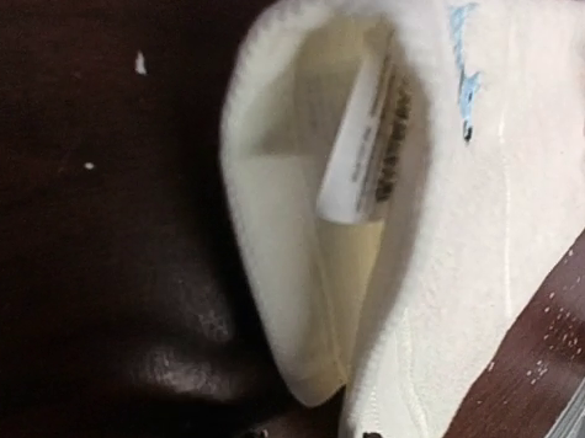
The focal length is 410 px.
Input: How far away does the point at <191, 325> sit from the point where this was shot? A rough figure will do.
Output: 86 millimetres
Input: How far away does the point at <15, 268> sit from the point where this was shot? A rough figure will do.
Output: 63 millimetres
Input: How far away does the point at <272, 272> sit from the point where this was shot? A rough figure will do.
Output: 91 millimetres
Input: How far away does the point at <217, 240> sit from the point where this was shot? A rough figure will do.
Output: 87 millimetres
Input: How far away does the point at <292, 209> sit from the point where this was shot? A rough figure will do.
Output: 91 millimetres
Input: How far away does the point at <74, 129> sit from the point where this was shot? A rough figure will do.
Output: 67 millimetres
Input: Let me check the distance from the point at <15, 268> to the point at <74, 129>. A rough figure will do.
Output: 27 millimetres
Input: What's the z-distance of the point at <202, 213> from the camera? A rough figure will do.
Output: 85 millimetres
